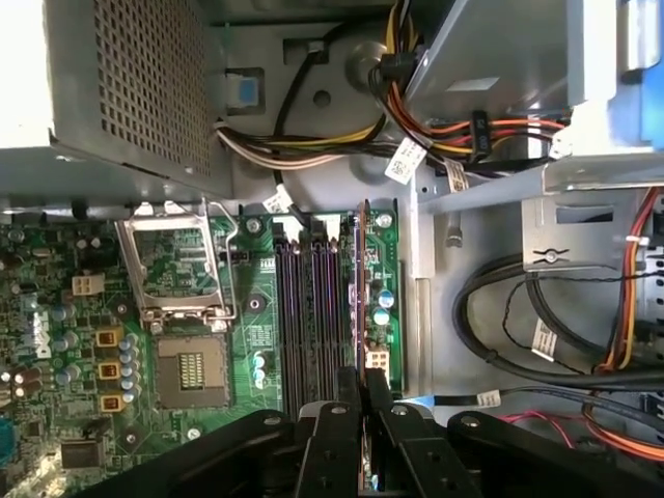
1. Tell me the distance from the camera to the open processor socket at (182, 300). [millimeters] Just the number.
222
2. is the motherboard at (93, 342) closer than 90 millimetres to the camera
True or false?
False
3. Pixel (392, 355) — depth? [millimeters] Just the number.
232
